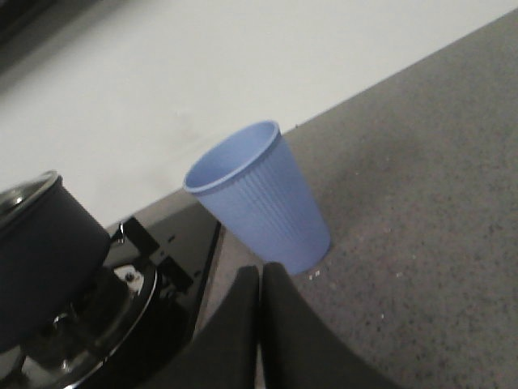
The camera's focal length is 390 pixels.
Looking down the gripper's axis, the fingertips are behind the pale-blue ribbed cup at (247, 180) by 0.14 metres.
